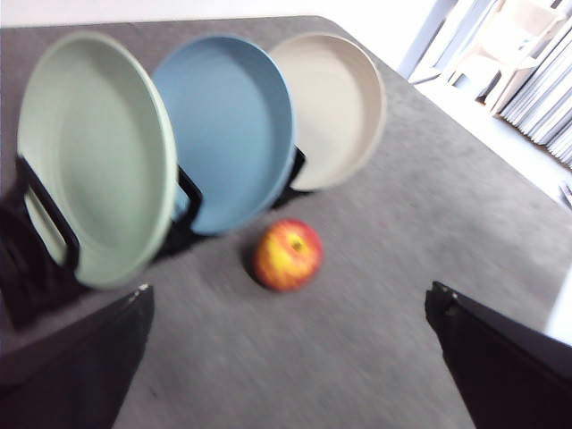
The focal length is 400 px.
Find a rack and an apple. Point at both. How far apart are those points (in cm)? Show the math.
Rack: pixel (37, 256), depth ≈ 35.7 cm
Apple: pixel (288, 256), depth ≈ 41.0 cm
Offset in the image plane ≈ 21.9 cm
Depth offset = 41.0 - 35.7 = 5.3 cm
Distance = √(offset in the image plane² + depth offset²) = √(21.9² + 5.3²) = 22.5 cm
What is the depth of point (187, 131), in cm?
45.5
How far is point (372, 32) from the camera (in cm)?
131.4
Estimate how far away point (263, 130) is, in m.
0.41
